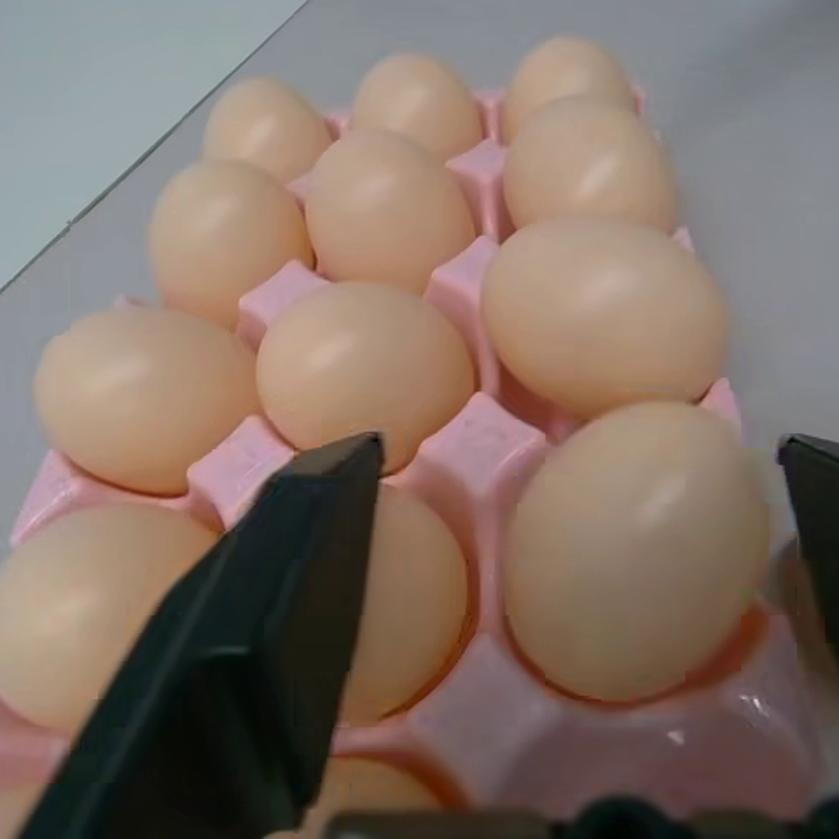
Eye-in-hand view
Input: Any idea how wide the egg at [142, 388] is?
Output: 1.4 inches
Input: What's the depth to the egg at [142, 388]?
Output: 4.9 inches
